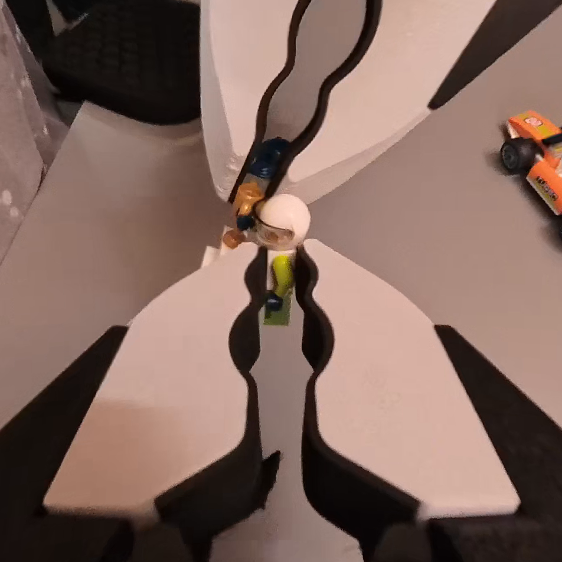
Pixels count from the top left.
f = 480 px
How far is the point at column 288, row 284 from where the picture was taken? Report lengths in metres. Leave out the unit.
0.131
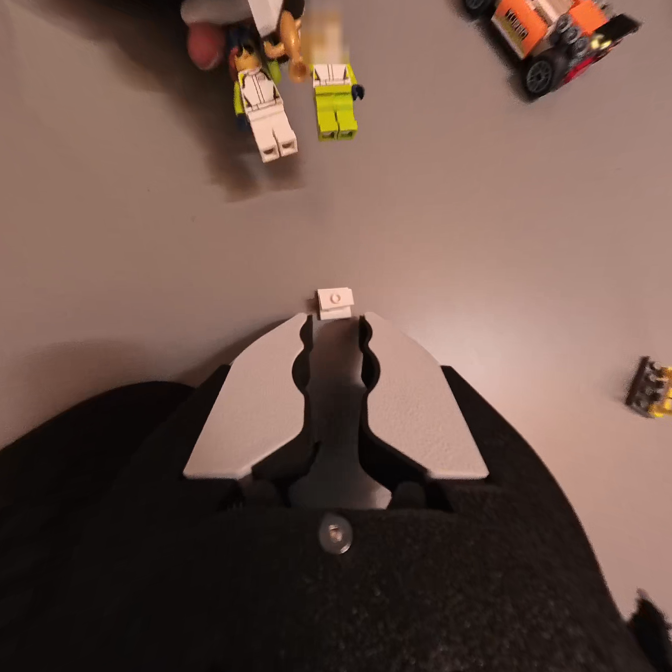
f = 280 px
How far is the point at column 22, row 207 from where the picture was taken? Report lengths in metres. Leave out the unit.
0.137
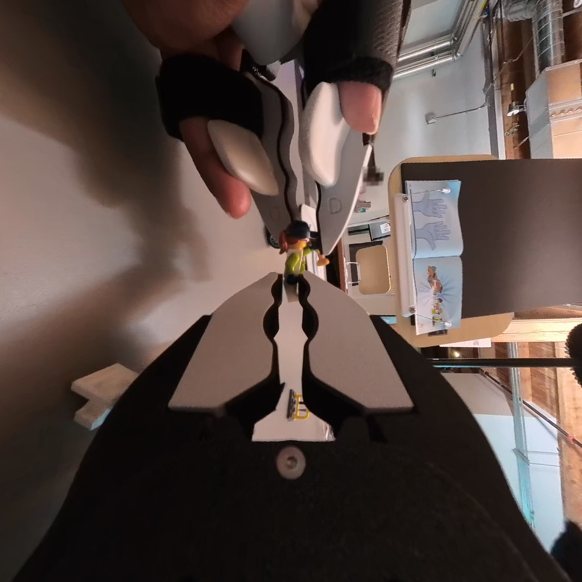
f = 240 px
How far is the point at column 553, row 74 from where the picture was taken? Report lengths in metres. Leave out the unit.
2.379
